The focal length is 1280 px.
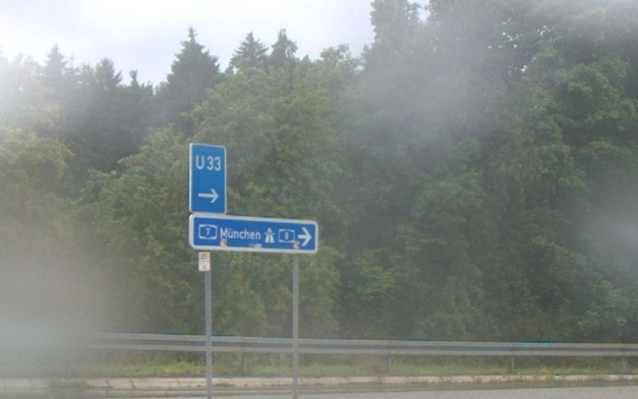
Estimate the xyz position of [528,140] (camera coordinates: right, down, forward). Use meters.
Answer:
(6.12, -1.64, 37.75)

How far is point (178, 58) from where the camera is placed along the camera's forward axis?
57.6 feet

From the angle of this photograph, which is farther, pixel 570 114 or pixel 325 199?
pixel 570 114

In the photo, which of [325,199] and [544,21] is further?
[544,21]

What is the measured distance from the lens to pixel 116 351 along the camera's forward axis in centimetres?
1744

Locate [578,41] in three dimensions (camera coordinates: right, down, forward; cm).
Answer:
(791, -457, 3957)

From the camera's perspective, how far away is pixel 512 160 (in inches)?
1461

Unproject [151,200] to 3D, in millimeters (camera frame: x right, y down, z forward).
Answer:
(-2308, 16, 17686)

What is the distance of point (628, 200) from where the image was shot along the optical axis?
39.6 metres

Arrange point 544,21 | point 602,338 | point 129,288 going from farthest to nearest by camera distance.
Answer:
1. point 544,21
2. point 602,338
3. point 129,288

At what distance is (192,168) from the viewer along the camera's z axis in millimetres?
17428

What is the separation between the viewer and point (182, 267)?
1769 cm

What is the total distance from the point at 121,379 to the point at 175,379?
736mm

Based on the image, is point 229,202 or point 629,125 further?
point 629,125

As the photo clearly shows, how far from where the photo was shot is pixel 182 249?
17623 mm

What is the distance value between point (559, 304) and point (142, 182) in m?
23.4

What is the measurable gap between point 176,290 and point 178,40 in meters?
3.23

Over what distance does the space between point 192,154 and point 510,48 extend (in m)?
25.5

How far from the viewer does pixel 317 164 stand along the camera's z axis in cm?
1841

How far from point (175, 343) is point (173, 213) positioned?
1.72 m

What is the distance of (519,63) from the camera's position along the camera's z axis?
135ft

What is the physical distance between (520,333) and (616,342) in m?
3.53

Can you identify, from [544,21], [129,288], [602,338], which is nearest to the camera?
[129,288]
